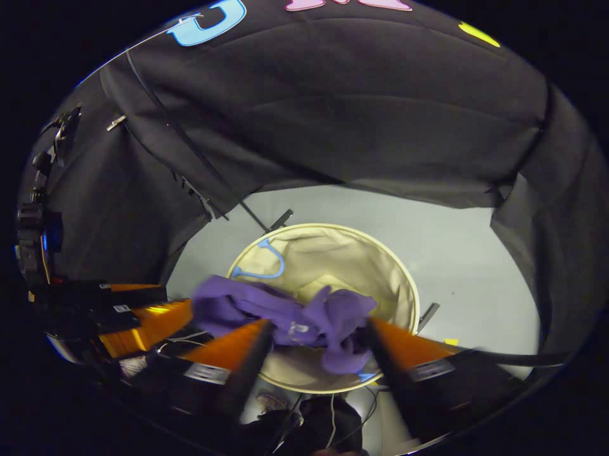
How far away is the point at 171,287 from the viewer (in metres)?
1.010

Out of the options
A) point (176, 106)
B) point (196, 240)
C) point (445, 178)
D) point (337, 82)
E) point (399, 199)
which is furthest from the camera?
point (196, 240)

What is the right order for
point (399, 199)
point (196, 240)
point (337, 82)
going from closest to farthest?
point (337, 82), point (399, 199), point (196, 240)

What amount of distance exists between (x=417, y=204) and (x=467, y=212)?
28.9 centimetres

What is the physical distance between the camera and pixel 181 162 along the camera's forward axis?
0.812 meters

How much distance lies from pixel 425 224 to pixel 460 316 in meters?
0.514

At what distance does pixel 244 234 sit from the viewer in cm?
99.9

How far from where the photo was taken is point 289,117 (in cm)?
57.9

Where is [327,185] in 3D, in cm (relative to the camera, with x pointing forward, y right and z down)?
(101.5, 11.7, -24.9)

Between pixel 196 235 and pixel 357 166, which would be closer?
pixel 357 166

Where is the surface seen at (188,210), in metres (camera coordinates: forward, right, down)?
(1.057, -0.688, -0.120)

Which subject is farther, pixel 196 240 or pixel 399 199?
pixel 196 240

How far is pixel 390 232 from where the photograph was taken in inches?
33.32

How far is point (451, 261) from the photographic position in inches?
28.14

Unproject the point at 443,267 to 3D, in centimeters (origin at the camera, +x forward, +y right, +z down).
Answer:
(71.5, 60.0, 19.3)

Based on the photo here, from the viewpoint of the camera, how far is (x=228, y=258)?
96.6 cm

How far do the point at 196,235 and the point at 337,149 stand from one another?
0.963 m

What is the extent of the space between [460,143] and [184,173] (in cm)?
122.0

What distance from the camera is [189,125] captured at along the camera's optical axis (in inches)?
25.10

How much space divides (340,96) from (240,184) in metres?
0.680

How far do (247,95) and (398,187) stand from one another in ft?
2.373

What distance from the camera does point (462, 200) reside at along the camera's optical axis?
30.63 inches

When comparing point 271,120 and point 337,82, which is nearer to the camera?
point 337,82
